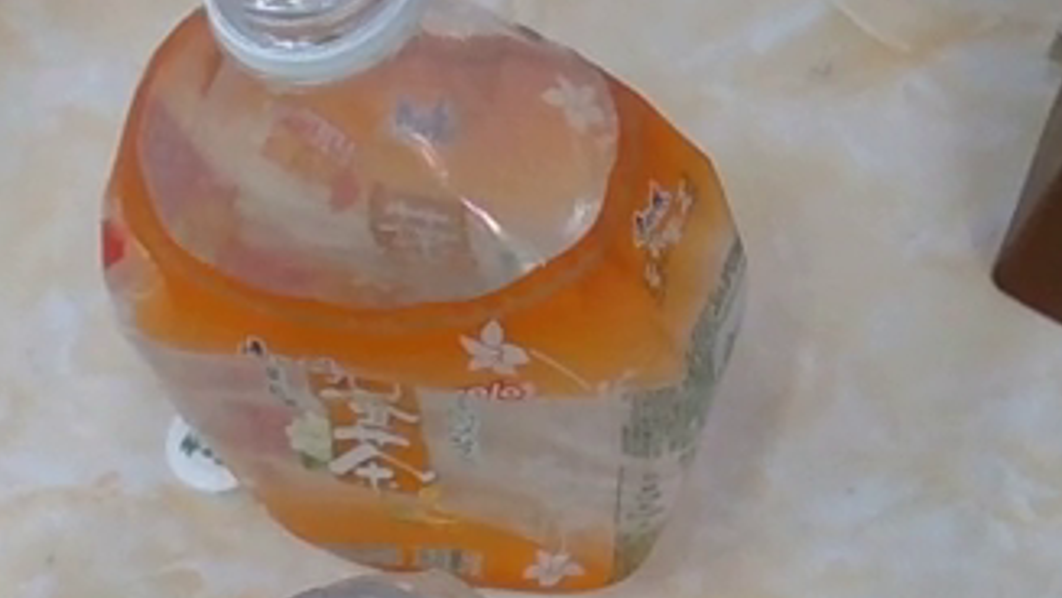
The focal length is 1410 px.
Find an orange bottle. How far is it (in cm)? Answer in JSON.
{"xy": [417, 238], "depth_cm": 21.3}
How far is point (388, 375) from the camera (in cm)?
23.1
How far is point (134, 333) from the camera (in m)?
0.26
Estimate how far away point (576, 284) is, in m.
0.22
